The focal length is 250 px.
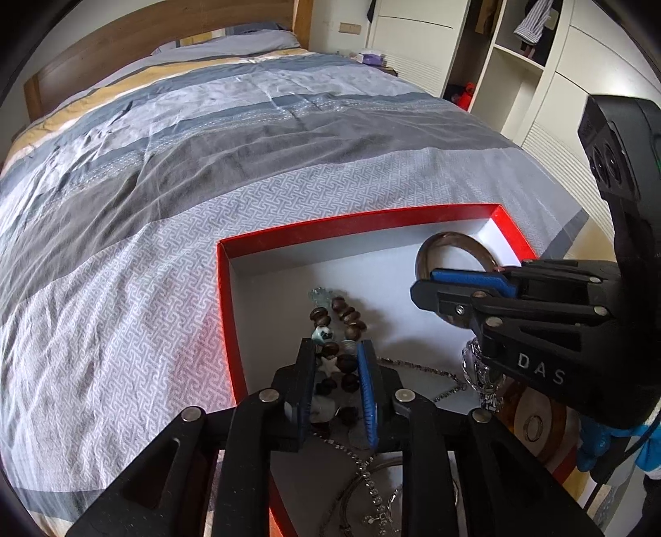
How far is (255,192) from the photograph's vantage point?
0.635ft

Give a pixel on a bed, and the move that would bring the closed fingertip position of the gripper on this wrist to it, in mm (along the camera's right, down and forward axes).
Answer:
[174,174], offset (-166, -145, 76)

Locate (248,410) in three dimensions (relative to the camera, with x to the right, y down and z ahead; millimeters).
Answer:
(-25, 38, 65)

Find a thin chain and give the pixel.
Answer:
[417, 368]

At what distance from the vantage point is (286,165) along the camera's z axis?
0.721ft

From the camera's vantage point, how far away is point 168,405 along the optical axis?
0.339ft

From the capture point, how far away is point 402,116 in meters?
0.347

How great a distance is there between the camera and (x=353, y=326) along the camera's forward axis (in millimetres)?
131

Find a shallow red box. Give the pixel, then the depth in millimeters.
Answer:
(331, 225), 135 millimeters

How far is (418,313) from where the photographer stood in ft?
0.494

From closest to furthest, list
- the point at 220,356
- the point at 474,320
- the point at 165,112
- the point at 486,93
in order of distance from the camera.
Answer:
the point at 474,320 → the point at 220,356 → the point at 165,112 → the point at 486,93

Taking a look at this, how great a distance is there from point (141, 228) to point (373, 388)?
0.688 ft

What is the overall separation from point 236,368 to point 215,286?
72 millimetres

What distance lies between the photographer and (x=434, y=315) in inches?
5.95

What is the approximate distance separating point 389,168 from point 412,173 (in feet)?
0.074

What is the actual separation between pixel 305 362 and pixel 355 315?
50 millimetres

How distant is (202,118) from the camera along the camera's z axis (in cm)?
29.6

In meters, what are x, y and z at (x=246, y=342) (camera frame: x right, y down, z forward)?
(-0.047, 0.032, 0.127)

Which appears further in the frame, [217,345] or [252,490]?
[217,345]

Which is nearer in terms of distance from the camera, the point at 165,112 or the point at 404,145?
the point at 404,145
